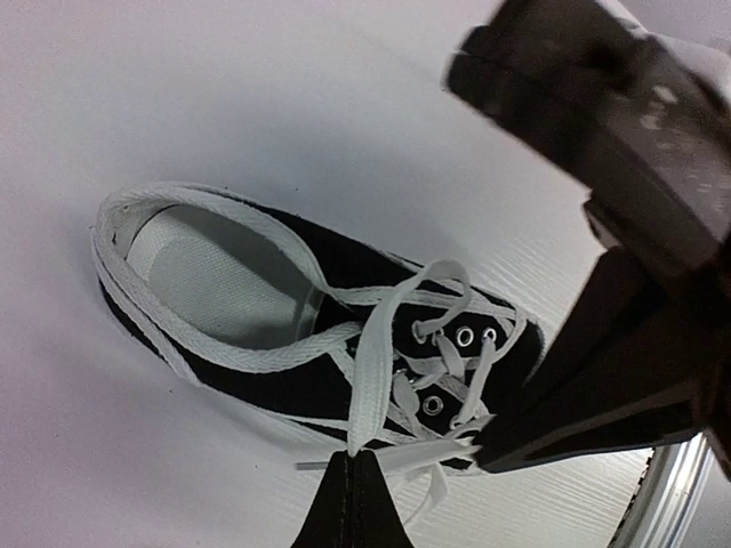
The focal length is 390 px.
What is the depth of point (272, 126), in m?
0.205
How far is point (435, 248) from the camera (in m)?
0.217
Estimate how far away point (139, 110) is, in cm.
18.7
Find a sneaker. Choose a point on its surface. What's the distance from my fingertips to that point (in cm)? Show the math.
Where the fingertips would meet: pixel (353, 468), depth ≈ 9.3 cm
Sneaker: pixel (237, 279), depth ≈ 15.4 cm
Forward = object depth − fingertip depth = 15.4 − 9.3 = 6.1 cm
Right of the fingertips ≈ -4.8 cm
Down from the fingertips ≈ -4.8 cm
Straight-line distance = √(forward² + right² + down²) = √(6.1² + (-4.8)² + (-4.8)²) = 9.1 cm
